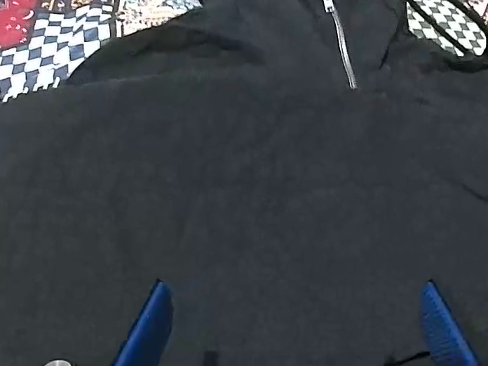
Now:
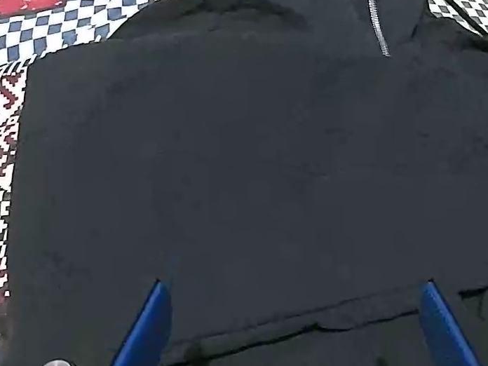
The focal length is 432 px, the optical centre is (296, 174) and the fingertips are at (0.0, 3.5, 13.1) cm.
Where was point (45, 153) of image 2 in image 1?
[2, 204]
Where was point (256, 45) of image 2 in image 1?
[206, 86]
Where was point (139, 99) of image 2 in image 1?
[87, 151]
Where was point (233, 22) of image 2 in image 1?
[184, 61]
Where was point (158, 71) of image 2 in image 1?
[107, 120]
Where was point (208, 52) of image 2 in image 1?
[157, 97]
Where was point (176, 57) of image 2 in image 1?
[122, 104]
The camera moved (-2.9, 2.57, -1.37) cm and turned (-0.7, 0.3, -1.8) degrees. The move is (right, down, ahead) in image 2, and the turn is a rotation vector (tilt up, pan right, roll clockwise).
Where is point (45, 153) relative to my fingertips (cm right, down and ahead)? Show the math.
In image 1: (2, 204)
Lens distortion: too large to triangulate
Depth by eye ~ 22.9 cm
Right of the camera ~ -15.2 cm
Down from the camera ~ -1.3 cm
From the fingertips = (right, down, depth) - fingertips = (-15.2, -1.3, 22.9) - (0.0, 3.5, 13.1) = (-15.2, -4.8, 9.8) cm
Between the fingers? no
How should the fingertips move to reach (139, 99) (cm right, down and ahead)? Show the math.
In image 1: (87, 151)
Lens distortion: too large to triangulate
Depth by eye ~ 25.2 cm
Right of the camera ~ -9.7 cm
Down from the camera ~ -4.6 cm
From the fingertips = (right, down, depth) - fingertips = (-9.7, -4.6, 25.2) - (0.0, 3.5, 13.1) = (-9.7, -8.1, 12.1) cm
Between the fingers? no
